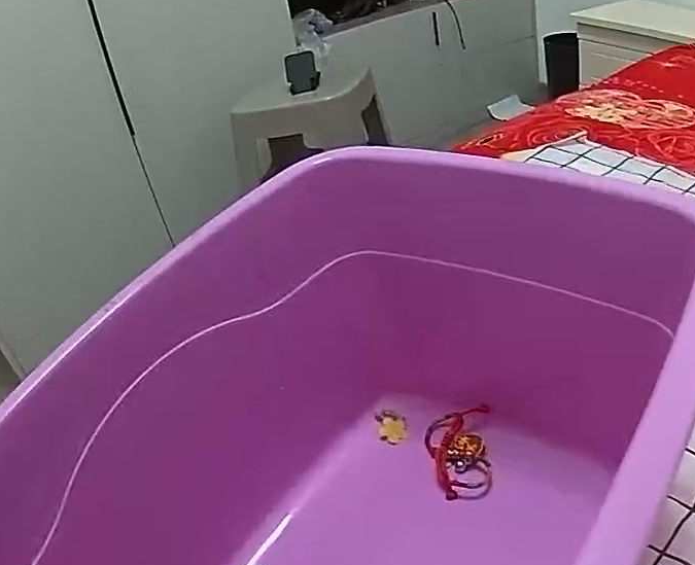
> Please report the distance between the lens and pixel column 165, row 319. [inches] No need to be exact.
around 12 in
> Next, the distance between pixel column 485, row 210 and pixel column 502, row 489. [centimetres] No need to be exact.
around 17 cm
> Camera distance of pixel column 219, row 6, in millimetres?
around 1489 mm
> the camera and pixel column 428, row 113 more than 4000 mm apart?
no
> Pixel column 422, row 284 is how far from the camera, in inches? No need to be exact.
around 15 in
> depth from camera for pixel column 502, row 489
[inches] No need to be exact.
around 15 in
